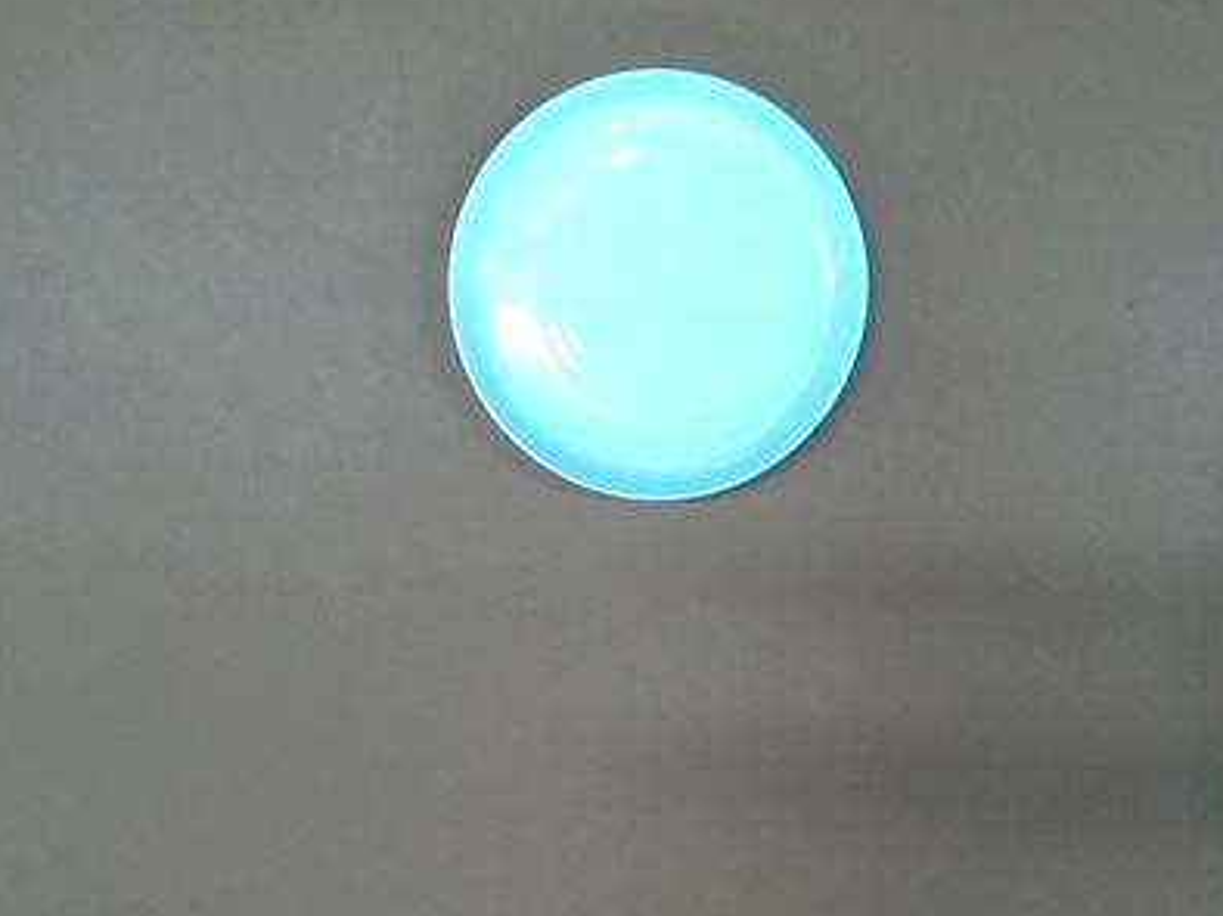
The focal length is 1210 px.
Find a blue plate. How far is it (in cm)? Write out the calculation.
Pixel: (656, 271)
Opposite edges: (658, 72), (658, 498)
Span in the image = 498 - 72 = 426 px
Real span ≈ 18.4 cm
Distance from the camera = focal length × real span / span in the image = 1210 × 18.4 / 426 = 52.3 cm
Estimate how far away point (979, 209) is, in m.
0.54
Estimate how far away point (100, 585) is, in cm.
56.7
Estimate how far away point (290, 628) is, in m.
0.57
